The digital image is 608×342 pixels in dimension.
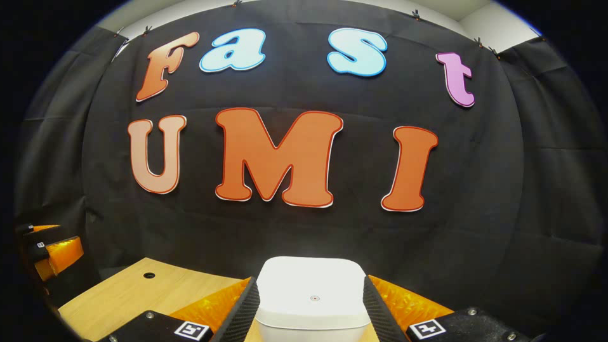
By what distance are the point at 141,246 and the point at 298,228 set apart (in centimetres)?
74.1

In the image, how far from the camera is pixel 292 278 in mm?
301

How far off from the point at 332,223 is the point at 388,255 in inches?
10.08

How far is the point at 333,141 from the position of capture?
0.567m

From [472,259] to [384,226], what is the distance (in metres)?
0.543

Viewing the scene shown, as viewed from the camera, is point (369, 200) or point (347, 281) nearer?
point (347, 281)

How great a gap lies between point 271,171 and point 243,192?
0.382ft

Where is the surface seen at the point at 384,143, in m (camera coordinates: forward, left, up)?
(0.564, -0.235, 0.096)

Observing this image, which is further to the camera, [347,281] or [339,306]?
[347,281]

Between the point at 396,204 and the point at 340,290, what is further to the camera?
the point at 396,204

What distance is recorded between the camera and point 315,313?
0.677ft

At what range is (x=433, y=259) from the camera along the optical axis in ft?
1.950

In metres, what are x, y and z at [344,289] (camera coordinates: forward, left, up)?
(0.267, -0.064, -0.211)

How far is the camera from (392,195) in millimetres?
585

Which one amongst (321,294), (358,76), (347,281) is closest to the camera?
(321,294)

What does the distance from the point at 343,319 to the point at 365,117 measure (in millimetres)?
552

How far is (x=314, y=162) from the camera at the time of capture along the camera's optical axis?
1.880 ft

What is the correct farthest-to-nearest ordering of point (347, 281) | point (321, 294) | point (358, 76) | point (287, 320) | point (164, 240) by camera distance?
point (164, 240)
point (358, 76)
point (347, 281)
point (321, 294)
point (287, 320)

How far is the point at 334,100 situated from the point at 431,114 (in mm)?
324

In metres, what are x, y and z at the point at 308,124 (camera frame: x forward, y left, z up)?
(0.559, -0.013, 0.148)

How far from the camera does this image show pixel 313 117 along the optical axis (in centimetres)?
55.6

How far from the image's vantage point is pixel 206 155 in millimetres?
584

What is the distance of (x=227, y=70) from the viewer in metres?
0.551
